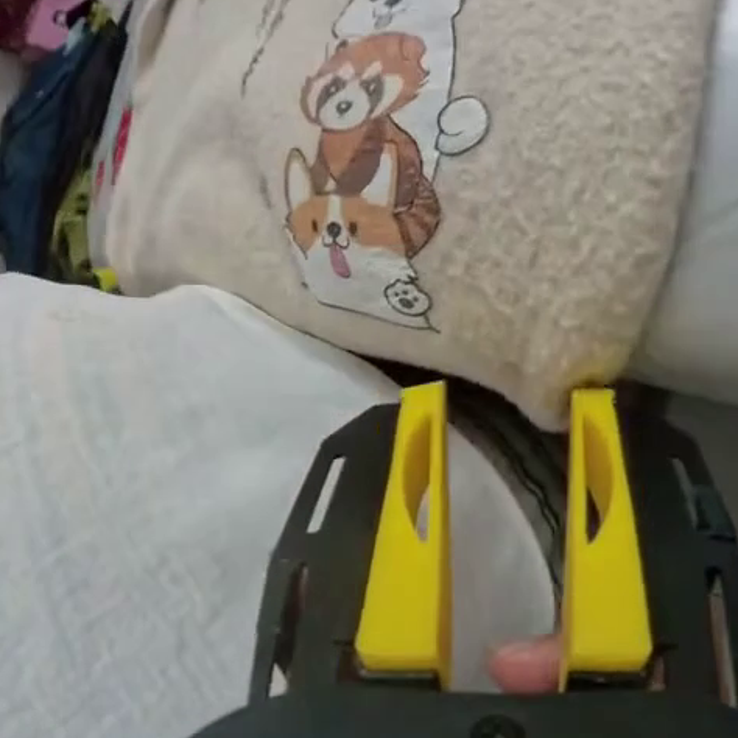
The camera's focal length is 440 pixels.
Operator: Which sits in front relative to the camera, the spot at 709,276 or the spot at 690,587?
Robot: The spot at 690,587.
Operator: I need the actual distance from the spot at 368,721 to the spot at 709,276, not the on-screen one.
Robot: About 11.4 centimeters.
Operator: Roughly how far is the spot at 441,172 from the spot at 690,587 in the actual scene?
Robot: About 13.5 centimeters.
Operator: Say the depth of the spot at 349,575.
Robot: About 7.3 centimeters.
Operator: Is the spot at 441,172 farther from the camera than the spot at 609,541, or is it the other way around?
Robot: The spot at 441,172.
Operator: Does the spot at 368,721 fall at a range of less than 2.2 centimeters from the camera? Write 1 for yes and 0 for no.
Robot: 0
